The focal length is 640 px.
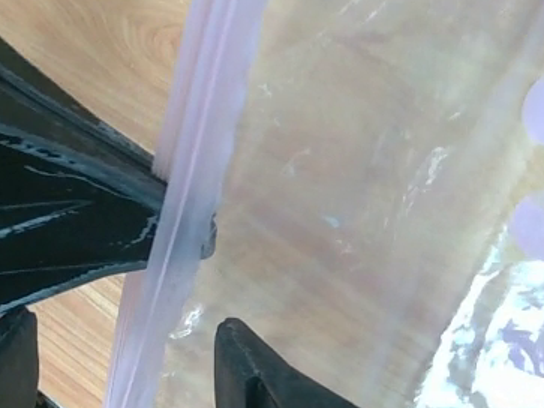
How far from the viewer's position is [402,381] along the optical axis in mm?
249

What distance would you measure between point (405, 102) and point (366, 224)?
48mm

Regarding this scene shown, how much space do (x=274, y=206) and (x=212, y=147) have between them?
118mm

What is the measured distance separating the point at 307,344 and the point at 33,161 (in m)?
0.158

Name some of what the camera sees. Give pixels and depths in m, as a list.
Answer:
- zipper (195, 146): 0.146 m

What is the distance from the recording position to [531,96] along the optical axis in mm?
249

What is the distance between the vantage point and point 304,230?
0.863ft

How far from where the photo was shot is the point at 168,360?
27.1 cm

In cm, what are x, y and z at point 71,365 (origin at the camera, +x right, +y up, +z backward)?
(-9.2, -7.4, -28.2)

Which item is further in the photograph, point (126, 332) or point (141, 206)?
point (126, 332)

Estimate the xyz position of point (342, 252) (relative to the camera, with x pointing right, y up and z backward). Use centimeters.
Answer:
(2.6, -1.9, -25.9)

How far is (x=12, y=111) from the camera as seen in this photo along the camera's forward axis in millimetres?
121

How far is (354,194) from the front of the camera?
26.0 cm

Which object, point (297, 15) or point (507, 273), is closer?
point (507, 273)

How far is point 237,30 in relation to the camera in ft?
0.461

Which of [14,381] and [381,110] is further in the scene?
[381,110]

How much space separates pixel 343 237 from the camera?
0.259 metres

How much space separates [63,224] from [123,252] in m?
0.018
